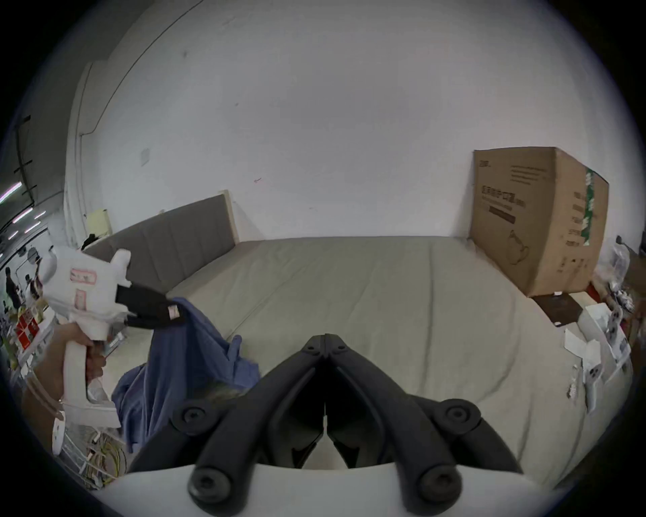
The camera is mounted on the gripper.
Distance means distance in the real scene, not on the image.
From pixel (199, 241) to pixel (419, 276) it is 108cm.
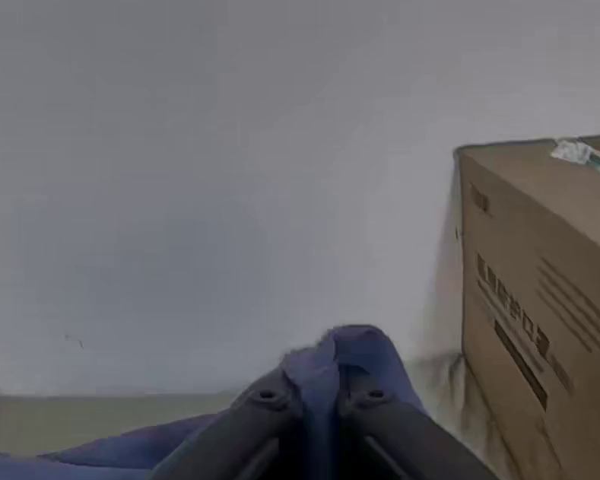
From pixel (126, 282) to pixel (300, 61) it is 58cm.
